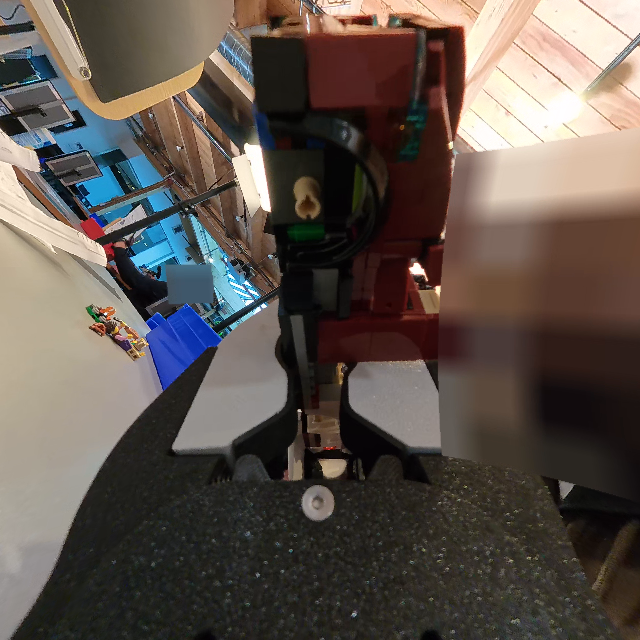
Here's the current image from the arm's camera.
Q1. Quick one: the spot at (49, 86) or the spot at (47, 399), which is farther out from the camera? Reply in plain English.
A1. That's the spot at (49, 86).

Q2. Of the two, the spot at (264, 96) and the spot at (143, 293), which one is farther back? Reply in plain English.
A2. The spot at (143, 293) is deeper.

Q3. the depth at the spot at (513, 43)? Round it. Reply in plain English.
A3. 169 cm, roughly.

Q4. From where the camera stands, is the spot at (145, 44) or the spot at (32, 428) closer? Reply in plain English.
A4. Closer: the spot at (32, 428)

